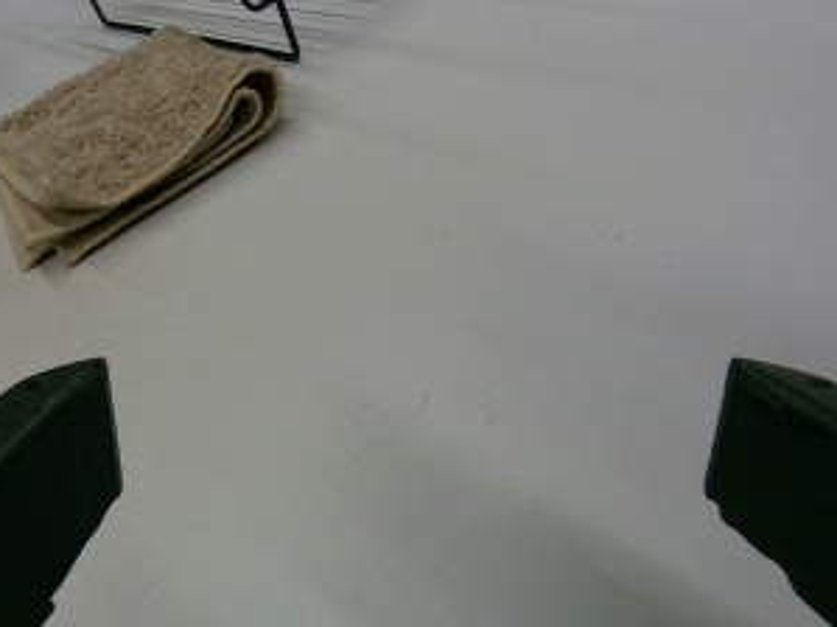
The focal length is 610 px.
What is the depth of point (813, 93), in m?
0.208
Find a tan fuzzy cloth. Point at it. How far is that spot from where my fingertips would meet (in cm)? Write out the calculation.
Where the fingertips would meet: at (402, 371), depth ≈ 11.2 cm
Tan fuzzy cloth: at (130, 132), depth ≈ 27.0 cm
Ahead = object depth - fingertip depth = 27.0 - 11.2 = 15.8 cm
Right of the fingertips ≈ -10.9 cm
Down from the fingertips ≈ -9.7 cm
Total distance = √(ahead² + right² + down²) = √(15.8² + (-10.9)² + (-9.7)²) = 21.5 cm
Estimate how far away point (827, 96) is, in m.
0.206
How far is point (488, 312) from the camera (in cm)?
17.9
